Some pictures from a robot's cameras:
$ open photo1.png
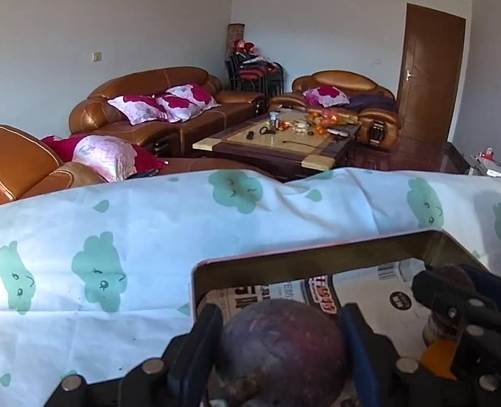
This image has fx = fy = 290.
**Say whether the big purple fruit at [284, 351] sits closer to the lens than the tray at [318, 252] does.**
Yes

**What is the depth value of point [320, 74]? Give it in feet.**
11.8

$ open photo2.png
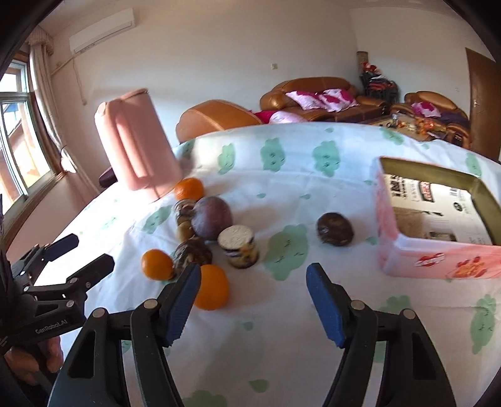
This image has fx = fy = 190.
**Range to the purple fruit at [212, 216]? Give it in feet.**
0.6

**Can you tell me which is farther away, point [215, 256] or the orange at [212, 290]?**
point [215, 256]

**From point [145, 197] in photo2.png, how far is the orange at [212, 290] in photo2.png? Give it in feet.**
0.9

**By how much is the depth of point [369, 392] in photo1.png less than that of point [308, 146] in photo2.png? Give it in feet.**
0.7

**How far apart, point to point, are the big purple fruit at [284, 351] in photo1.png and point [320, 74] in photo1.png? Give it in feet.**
13.4

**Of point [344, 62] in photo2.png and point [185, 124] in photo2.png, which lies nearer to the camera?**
point [185, 124] in photo2.png

